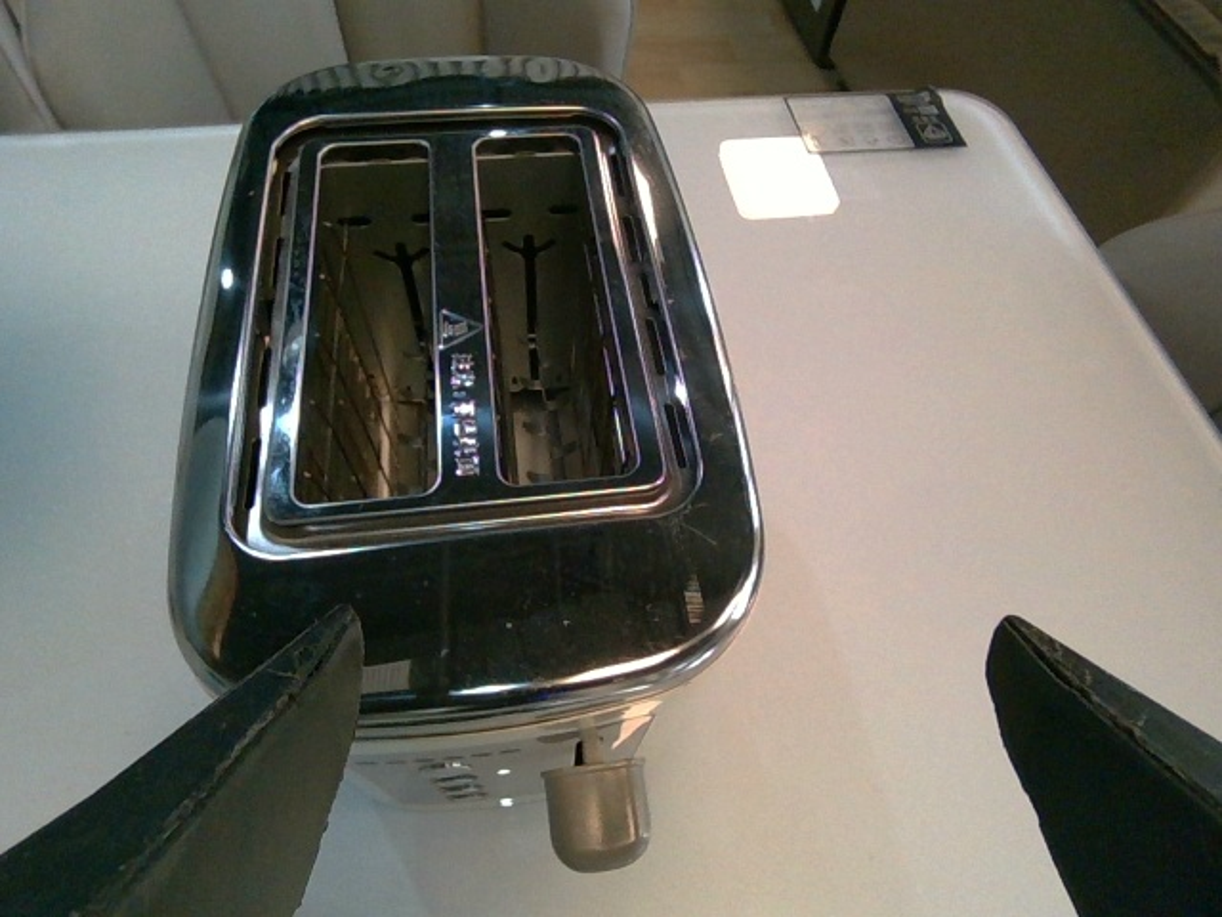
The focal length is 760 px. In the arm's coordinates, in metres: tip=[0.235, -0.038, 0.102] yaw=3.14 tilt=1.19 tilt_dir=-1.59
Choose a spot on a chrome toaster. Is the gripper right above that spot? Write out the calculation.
Chrome toaster: at (459, 381)
Going straight down, the gripper lands at: (607, 861)
Error right in the image ≈ -0.048 m
Error up in the image ≈ 0.104 m
Image right, in the arm's axes = (cos(yaw), sin(yaw)) = (cos(3.14), sin(3.14)) = (-1.000, 0.002)
Image up, in the arm's axes = (-sin(yaw), cos(yaw)) = (-0.002, -1.000)
Move = error right × image right + error up × image up = -0.048 × (-1.000, 0.002) + 0.104 × (-0.002, -1.000) = (0.048, -0.104) m
Goal = tip + move = (0.235, -0.038) + (0.048, -0.104) = (0.283, -0.142) m
Distance to move = √(0.048² + (-0.104)²) = 0.115 m
Lined up (within 0.02 m)? 0.115 ≥ 0.02, so no
